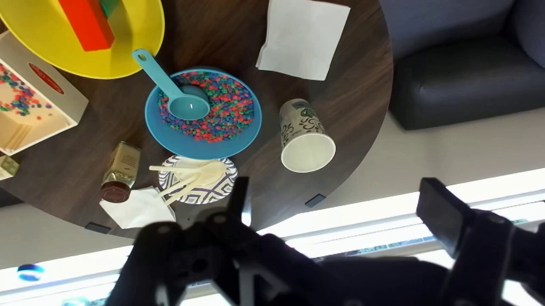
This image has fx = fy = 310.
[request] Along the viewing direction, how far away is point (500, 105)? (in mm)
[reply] Approximately 1325 mm
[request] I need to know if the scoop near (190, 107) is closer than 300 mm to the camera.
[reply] No
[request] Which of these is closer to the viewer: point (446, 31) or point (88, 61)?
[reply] Point (88, 61)
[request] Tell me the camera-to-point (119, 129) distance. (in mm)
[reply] Approximately 554 mm
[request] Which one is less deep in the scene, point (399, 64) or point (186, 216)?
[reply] Point (186, 216)
